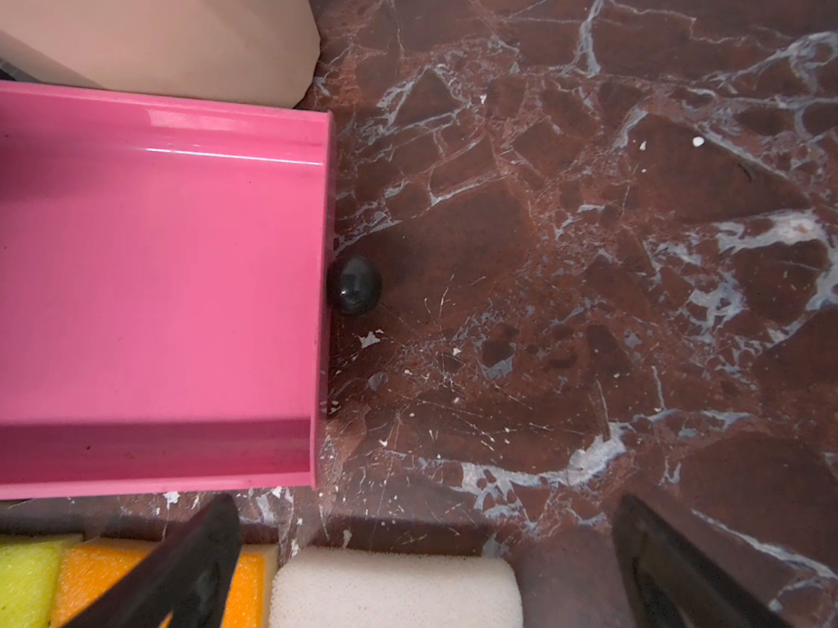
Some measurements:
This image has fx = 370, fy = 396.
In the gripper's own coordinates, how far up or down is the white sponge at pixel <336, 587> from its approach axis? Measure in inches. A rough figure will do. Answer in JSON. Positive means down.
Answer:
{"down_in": 4}
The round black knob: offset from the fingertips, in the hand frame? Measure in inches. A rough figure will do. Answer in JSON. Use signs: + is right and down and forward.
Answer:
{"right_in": -1, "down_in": -1, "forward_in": 4}
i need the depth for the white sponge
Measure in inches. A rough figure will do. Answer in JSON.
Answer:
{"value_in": 7}
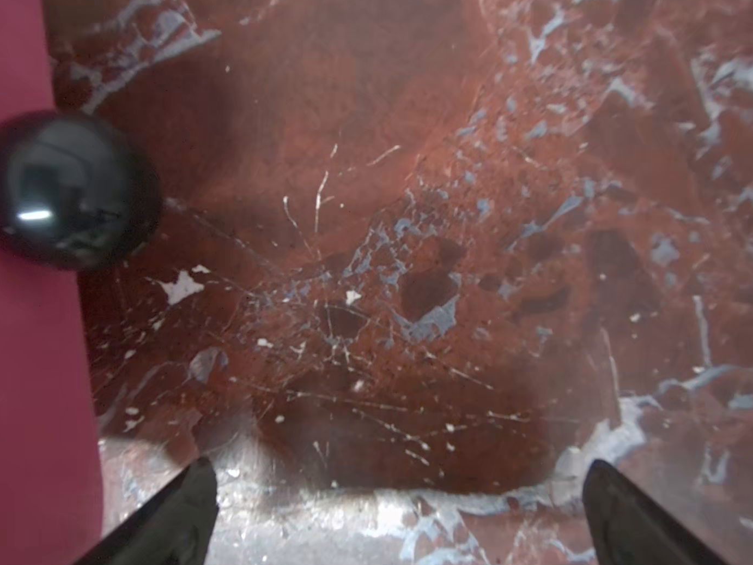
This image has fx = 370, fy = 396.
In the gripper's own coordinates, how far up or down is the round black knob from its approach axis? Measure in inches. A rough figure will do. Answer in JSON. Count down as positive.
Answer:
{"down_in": -3}
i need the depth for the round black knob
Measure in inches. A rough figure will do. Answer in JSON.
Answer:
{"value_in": 3}
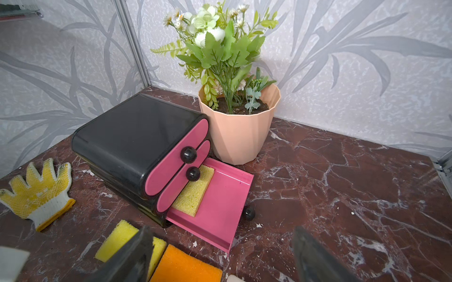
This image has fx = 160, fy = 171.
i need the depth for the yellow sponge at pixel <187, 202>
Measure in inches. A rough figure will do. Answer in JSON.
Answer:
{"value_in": 14}
